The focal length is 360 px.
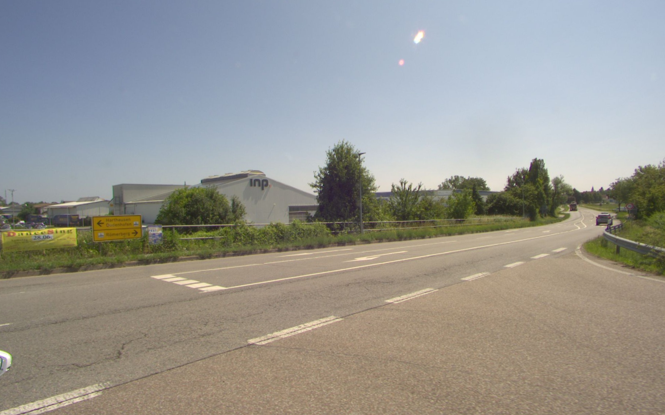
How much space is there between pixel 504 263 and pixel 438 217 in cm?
2735

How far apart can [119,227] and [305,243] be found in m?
8.56

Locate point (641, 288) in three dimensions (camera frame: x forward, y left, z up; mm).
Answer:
(7451, -6395, -1620)

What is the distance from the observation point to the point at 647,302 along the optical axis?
6220 millimetres

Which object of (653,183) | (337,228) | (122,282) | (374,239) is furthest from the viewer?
(653,183)

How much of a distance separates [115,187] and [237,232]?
57.2 metres

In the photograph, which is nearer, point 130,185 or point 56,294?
point 56,294

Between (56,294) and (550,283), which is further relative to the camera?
(550,283)

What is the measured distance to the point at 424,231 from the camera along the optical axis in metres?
33.3

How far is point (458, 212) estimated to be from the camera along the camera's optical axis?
143ft

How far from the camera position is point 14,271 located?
10.2 meters

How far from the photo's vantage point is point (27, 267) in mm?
10433

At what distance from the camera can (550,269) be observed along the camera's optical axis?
1018cm

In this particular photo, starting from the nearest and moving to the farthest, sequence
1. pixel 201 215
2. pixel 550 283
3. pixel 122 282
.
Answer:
pixel 550 283 → pixel 122 282 → pixel 201 215

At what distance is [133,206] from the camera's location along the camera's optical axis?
191 ft

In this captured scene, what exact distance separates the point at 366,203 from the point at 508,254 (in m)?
14.5

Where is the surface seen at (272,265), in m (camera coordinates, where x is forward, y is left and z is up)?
(11.66, 1.96, -1.83)

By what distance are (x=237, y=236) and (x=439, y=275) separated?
12080 millimetres

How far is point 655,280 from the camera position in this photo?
833cm

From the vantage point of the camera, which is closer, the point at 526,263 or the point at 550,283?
the point at 550,283

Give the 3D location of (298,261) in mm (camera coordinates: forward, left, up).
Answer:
(12806, 1241, -1865)

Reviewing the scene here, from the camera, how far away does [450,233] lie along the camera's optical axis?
1214 inches

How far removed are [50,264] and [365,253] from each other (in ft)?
36.5
